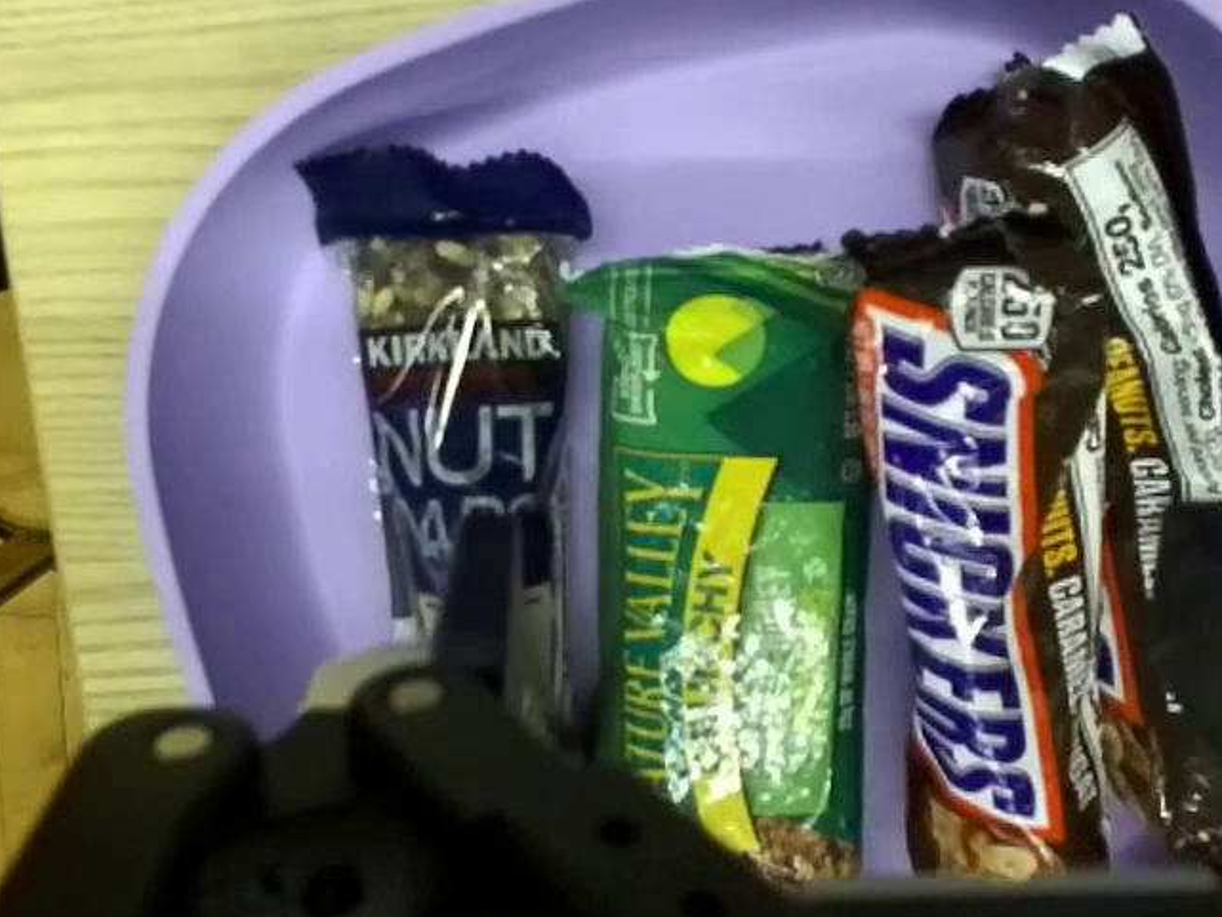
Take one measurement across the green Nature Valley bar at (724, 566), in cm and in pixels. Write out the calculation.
True span: about 4.0 cm
Endpoints: (598, 573), (864, 560)
Apparent span = sqrt((864 - 598)^2 + (573 - 560)^2) = 266 px
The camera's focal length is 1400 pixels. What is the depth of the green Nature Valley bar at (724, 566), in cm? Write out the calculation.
Depth = focal length * true span / apparent span = 1400 * 4.0 / 266 = 21.1 cm
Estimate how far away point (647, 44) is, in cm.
21.1
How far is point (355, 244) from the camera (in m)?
0.22
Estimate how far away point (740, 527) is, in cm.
20.8
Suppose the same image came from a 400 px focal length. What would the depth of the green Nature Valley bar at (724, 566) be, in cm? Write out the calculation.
Depth = focal length * true span / apparent span = 400 * 4.0 / 266 = 6.0 cm
